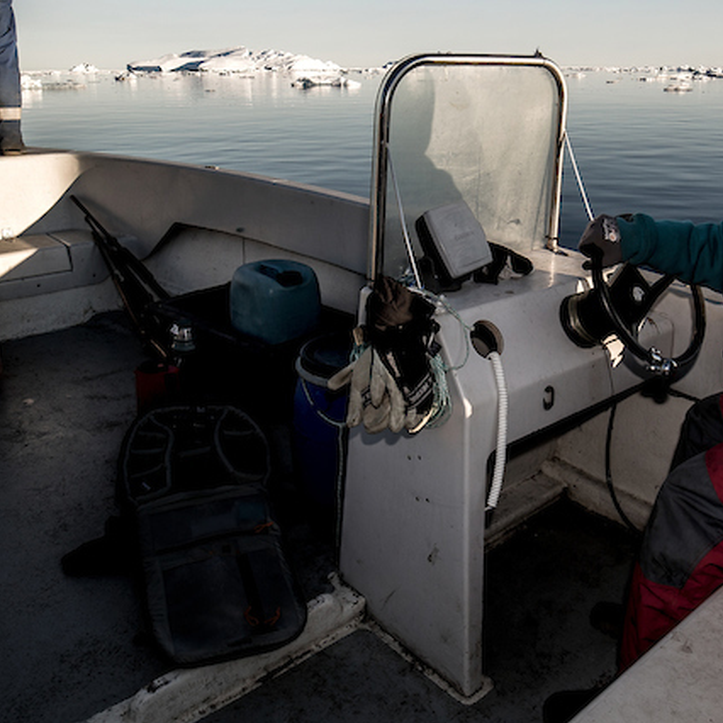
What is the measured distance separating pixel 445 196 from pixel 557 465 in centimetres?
130

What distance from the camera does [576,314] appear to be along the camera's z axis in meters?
2.00

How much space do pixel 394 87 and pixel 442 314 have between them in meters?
0.66

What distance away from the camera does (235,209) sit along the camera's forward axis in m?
4.24

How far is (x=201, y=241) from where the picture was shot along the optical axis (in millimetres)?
4650

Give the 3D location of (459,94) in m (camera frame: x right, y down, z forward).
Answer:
(0.30, -0.82, 2.13)

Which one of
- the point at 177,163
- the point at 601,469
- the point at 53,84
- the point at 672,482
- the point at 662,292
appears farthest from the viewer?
the point at 53,84

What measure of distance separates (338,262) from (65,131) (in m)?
20.0

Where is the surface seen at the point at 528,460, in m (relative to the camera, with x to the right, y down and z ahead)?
(0.67, 0.38, 2.86)

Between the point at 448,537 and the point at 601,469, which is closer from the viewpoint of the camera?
the point at 448,537

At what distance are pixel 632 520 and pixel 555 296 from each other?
108 centimetres

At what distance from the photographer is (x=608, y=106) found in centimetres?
3048

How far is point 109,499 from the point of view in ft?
9.69

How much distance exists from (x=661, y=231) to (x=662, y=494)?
812 mm

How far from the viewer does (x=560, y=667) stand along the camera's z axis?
2.14m

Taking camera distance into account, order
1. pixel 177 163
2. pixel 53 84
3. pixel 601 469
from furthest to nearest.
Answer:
pixel 53 84
pixel 177 163
pixel 601 469

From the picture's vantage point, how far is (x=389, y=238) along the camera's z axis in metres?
2.14

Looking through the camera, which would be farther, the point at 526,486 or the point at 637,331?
the point at 526,486

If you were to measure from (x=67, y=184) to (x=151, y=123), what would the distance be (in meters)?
20.5

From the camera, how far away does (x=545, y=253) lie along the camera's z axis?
236 cm

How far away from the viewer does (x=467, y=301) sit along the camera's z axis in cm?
195

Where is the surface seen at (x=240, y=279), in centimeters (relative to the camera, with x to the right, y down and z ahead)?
(-51, -37, 328)

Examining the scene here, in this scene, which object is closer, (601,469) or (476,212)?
(476,212)
